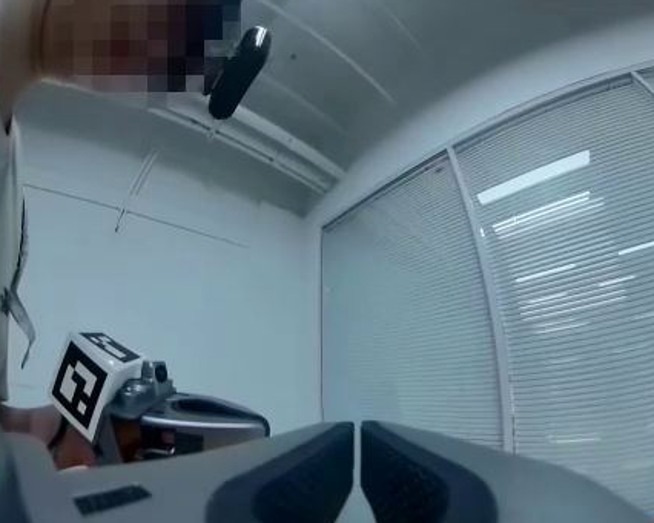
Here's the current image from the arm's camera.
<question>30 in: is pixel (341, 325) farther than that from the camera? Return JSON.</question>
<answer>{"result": true}</answer>
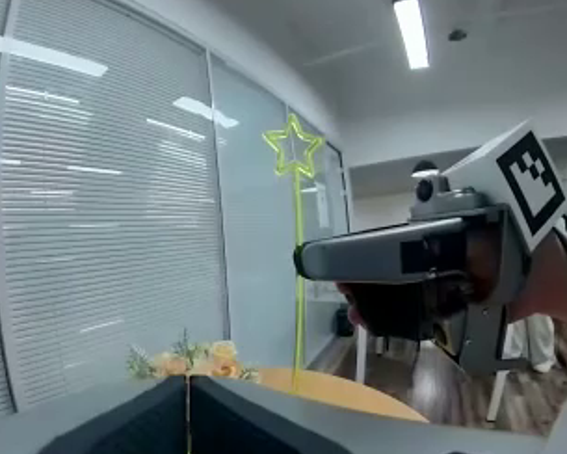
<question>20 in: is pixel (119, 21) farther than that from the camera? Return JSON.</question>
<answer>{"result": true}</answer>
